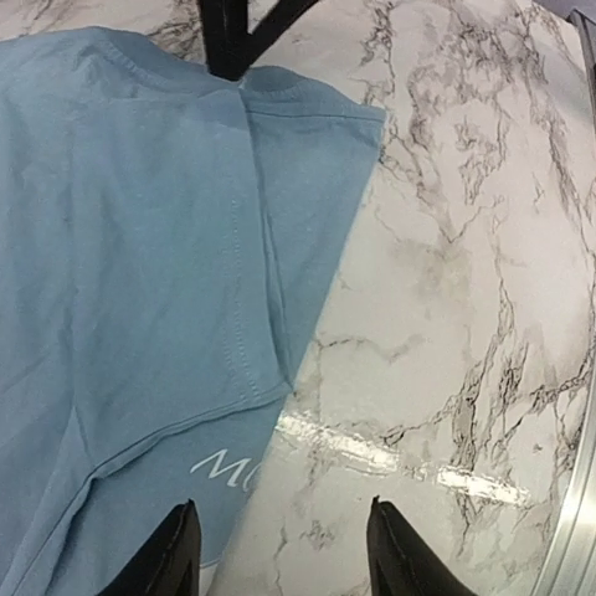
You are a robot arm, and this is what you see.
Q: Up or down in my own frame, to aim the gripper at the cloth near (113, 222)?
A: Move the gripper up.
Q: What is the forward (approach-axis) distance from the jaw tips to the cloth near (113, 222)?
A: 14.1 centimeters or so.
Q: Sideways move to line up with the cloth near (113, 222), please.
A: 8.8 centimeters to the left.
